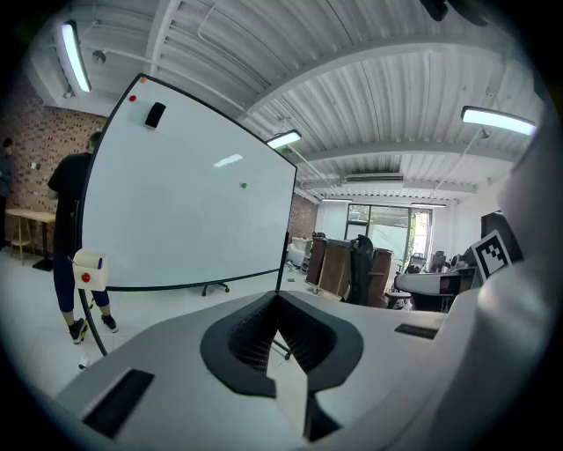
Input: Depth reading at the board @ x=193, y=203, in meters?
Output: 0.55 meters
Input: Estimate the camera's range to the point at x=247, y=139. (in meters)
Output: 0.72 meters
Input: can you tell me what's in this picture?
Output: a wide-angle view from a gripper in a bright workspace, with a big whiteboard, a person standing partly behind it, and chairs and desks in the background.
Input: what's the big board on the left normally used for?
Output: writing and drawing with markers
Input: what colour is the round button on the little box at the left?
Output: red
Input: Estimate, in the real 3D scene, the distance from the point @ x=244, y=185 to the board @ x=193, y=203. (in meters)
Output: 0.31 meters
